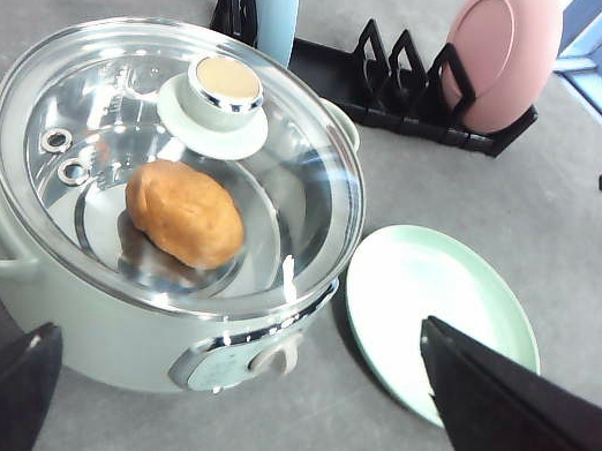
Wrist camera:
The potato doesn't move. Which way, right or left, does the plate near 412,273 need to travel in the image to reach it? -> left
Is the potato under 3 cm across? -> Nope
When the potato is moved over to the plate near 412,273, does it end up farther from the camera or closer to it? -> farther
